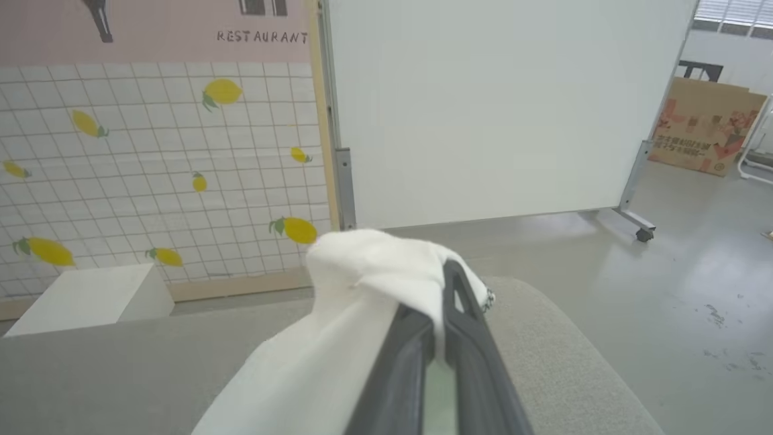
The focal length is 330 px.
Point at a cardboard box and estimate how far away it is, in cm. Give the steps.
Position in the image: (709, 125)
Edge pixels: (697, 170), (718, 83)
Span in the image = √((718 - 697)² + (170 - 83)²) = 89 px
Physical span ≈ 50.9 cm
Distance = focal length × physical span / span in the image = 330 × 50.9 / 89 = 188.7 cm
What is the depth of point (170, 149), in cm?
71.7
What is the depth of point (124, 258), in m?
0.816
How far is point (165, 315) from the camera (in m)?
0.860
